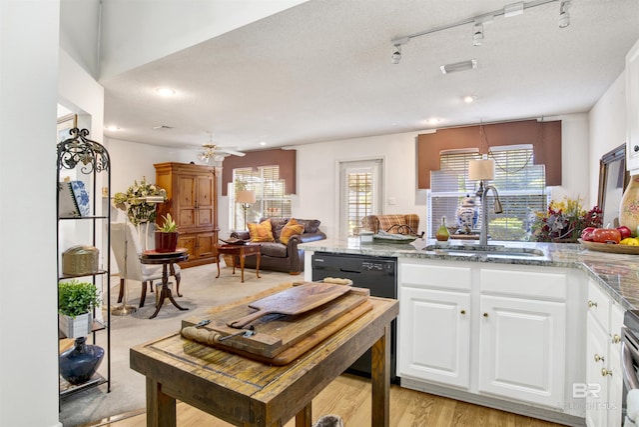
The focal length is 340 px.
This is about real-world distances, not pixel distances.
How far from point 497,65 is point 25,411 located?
3912 mm

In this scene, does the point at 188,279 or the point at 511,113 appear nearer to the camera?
the point at 511,113

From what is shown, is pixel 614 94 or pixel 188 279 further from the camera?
pixel 188 279

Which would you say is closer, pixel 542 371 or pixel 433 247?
pixel 542 371

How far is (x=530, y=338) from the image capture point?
6.23 feet

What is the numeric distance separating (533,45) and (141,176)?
658 centimetres

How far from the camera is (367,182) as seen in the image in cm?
630

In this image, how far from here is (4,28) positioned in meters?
1.52

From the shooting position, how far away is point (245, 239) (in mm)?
6566

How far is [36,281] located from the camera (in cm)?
163

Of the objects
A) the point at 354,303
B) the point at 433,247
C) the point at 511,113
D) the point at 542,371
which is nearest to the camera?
the point at 354,303

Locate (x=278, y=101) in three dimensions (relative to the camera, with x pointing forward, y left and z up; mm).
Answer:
(4051, 489, 1320)

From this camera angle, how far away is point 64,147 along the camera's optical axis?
6.64 feet

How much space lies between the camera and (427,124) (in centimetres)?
523

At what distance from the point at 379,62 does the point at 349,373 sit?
2.50 meters

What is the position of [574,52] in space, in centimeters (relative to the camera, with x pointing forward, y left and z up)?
(273, -203, 128)

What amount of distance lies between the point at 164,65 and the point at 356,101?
2097mm

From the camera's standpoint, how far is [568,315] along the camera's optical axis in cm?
183

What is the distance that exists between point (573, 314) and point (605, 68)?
250cm

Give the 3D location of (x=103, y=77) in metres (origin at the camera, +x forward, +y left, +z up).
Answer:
(3.26, 2.06, 1.29)

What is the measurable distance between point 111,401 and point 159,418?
5.56 feet

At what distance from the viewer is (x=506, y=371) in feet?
6.43

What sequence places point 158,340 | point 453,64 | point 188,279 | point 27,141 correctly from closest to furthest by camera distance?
point 158,340, point 27,141, point 453,64, point 188,279
